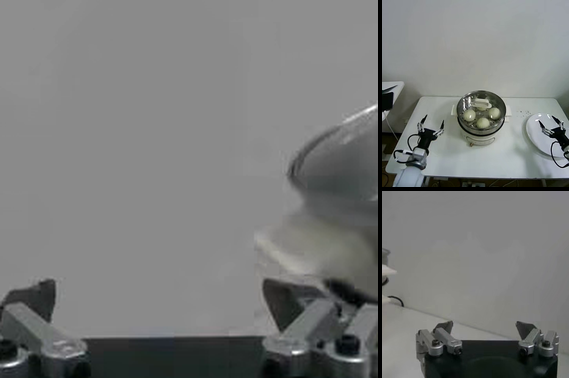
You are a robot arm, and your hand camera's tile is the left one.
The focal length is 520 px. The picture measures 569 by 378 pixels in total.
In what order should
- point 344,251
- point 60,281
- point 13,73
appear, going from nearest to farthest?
point 344,251 < point 13,73 < point 60,281

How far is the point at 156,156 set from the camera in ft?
2.020

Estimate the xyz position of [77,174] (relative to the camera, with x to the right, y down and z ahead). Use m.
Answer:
(-0.133, -0.017, 0.603)

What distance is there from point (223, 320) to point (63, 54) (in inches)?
14.93

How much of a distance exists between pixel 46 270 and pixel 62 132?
168mm

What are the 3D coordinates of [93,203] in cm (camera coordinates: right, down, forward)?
(-11.6, 1.7, 61.2)

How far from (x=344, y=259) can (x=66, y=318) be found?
430mm

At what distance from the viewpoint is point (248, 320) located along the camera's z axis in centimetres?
66.6

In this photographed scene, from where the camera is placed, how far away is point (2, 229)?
0.599 meters

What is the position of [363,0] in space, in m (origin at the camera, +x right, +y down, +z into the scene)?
(0.201, -0.220, 0.623)

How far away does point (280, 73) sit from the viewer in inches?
24.51

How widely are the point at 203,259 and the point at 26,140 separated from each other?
10.16 inches

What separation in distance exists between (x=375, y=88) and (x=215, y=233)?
0.843 feet

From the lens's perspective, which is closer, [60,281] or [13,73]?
[13,73]

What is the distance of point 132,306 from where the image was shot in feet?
2.104

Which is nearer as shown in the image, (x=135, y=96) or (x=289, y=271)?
(x=289, y=271)

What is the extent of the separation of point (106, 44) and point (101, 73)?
33 millimetres

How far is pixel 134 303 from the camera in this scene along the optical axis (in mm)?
641

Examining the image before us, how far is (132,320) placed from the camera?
644 millimetres

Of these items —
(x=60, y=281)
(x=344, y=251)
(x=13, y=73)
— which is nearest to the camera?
(x=344, y=251)

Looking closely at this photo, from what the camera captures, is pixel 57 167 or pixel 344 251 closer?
pixel 344 251

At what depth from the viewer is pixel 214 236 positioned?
0.643m

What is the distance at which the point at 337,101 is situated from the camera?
2.092 ft
